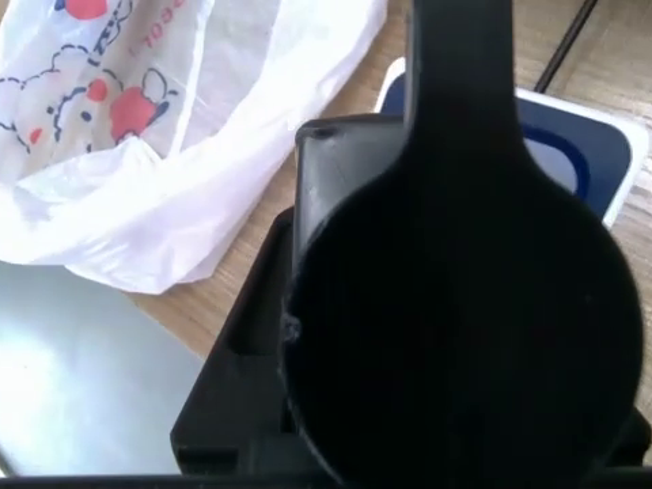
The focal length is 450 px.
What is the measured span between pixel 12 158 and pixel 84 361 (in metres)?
1.36

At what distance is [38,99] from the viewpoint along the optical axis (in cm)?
27.9

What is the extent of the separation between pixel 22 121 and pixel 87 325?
1.33 meters

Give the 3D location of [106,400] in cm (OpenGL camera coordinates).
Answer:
(-68.3, -48.5, -138.8)

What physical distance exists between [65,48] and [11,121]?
0.185 feet

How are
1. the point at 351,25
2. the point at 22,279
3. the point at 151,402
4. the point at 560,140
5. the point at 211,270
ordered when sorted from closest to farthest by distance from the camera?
the point at 560,140
the point at 351,25
the point at 211,270
the point at 151,402
the point at 22,279

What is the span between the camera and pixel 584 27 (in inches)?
7.45

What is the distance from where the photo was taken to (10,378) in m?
1.57

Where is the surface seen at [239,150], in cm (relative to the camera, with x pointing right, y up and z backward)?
(-4.2, 4.6, -21.7)

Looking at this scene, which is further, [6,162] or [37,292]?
[37,292]

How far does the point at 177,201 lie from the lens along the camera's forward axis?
216 millimetres

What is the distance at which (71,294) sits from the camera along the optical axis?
1.47 metres

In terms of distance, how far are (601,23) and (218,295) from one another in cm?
24.6

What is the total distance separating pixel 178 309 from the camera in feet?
0.97

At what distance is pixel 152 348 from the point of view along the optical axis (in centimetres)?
131.3

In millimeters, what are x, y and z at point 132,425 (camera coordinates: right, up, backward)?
(-579, -543, -1333)

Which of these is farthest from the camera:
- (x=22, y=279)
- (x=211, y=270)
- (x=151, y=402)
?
(x=22, y=279)

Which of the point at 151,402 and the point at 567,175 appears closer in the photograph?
the point at 567,175

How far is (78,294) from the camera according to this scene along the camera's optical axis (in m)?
1.45

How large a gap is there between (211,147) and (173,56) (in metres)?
0.12

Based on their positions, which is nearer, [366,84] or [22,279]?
[366,84]

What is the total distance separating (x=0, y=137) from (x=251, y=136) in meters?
0.17

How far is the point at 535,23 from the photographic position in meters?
0.20
